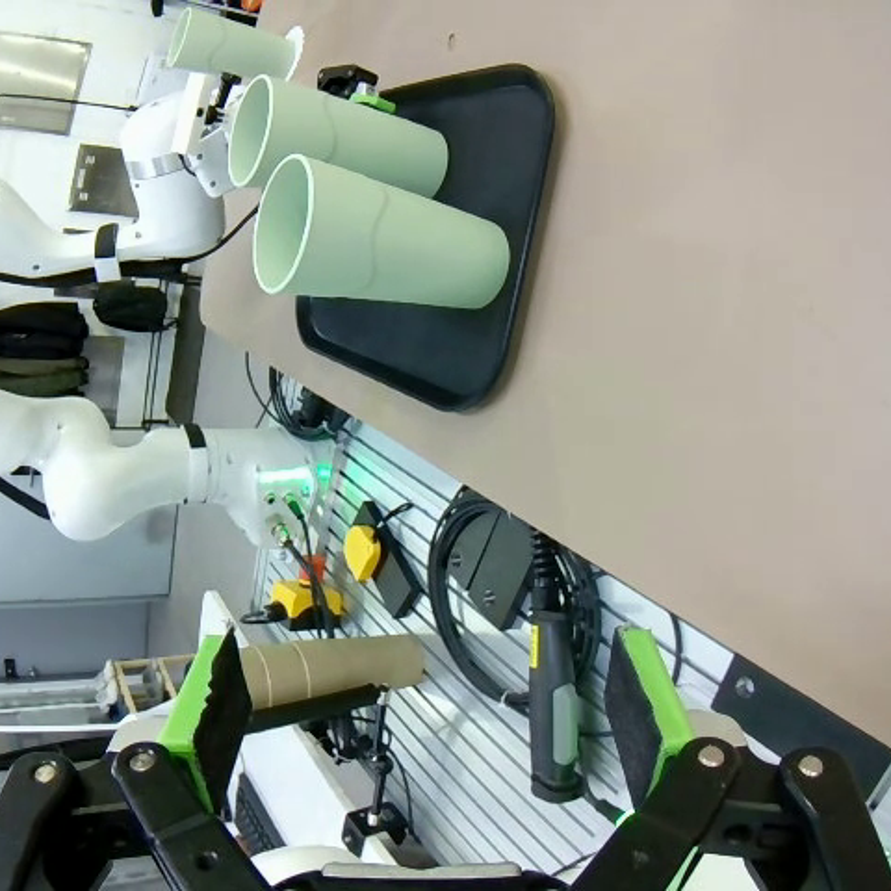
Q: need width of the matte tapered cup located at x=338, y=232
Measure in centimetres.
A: 7.3 cm
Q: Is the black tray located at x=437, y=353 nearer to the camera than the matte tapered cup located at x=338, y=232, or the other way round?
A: The matte tapered cup
